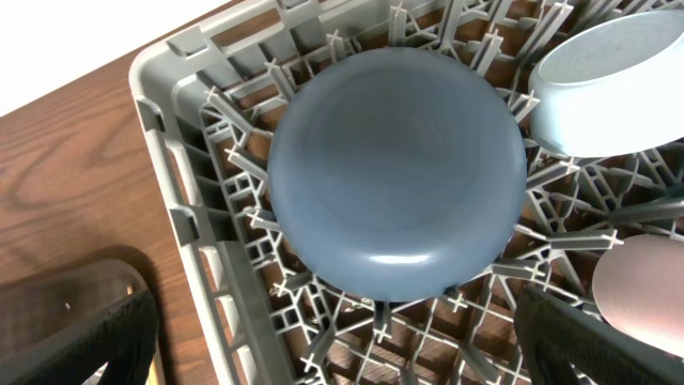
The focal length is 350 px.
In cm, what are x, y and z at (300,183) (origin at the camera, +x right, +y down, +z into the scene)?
(-2.6, -0.5, 23.7)

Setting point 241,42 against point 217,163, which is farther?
point 217,163

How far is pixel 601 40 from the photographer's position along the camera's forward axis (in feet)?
0.799

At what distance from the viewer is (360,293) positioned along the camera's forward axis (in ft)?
0.799

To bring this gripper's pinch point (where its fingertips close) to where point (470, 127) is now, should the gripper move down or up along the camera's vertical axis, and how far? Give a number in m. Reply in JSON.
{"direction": "up", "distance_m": 0.076}

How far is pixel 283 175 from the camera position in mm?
243

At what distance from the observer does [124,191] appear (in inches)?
14.52

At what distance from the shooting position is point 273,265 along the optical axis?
32.7 cm

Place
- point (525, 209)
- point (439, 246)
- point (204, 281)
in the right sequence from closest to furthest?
1. point (439, 246)
2. point (204, 281)
3. point (525, 209)

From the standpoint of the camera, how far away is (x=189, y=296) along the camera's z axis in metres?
0.340

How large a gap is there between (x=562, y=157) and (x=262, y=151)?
27.4cm

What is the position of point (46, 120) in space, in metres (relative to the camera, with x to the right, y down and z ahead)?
(-0.338, -0.082, 0.397)

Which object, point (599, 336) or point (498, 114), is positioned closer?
point (599, 336)

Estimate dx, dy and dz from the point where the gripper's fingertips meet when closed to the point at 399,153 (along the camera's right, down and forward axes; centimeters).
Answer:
(4.0, -5.9, 13.3)

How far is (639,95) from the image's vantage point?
0.682ft

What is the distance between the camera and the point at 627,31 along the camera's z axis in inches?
9.23

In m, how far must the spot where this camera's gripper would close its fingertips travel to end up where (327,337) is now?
0.221

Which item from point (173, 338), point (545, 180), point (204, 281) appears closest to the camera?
point (204, 281)

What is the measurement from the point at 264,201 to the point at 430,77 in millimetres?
188

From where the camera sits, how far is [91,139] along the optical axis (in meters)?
0.385

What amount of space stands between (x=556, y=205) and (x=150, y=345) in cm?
31.7

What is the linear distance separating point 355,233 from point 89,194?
12.64 inches

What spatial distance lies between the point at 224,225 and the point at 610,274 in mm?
309

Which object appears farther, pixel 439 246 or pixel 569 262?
pixel 569 262

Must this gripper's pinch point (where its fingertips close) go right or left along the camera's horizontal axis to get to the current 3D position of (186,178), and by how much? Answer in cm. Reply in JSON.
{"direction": "left", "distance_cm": 12.6}

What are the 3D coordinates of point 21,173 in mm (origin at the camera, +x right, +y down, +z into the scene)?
(-358, -19, 388)

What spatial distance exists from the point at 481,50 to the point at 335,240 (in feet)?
0.645
